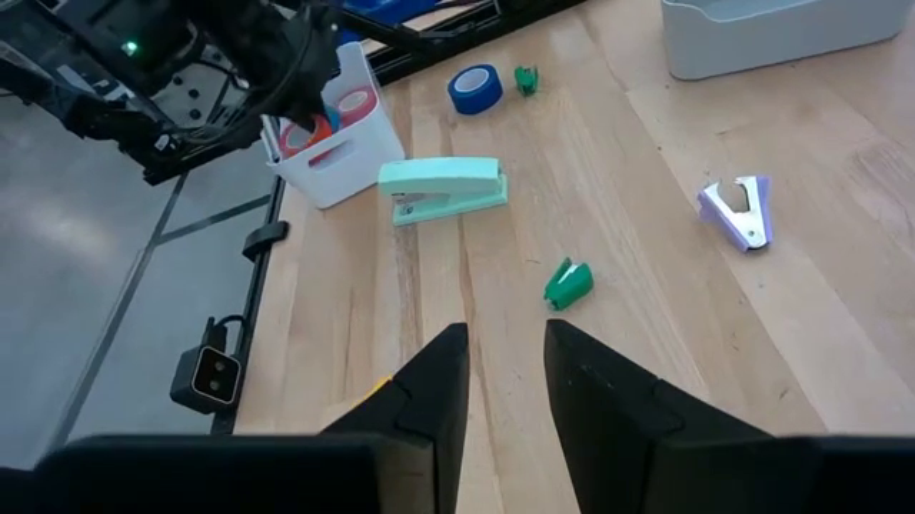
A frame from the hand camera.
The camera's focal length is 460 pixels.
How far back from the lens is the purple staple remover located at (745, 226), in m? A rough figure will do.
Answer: 0.32 metres
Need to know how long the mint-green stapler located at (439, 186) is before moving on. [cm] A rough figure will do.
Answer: 11 centimetres
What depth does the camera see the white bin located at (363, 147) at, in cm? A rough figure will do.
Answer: 48 centimetres
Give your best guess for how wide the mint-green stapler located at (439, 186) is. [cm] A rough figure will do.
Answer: 6 centimetres
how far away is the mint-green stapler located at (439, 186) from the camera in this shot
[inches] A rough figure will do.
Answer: 17 inches
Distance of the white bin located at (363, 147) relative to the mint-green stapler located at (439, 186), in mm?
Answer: 113 millimetres
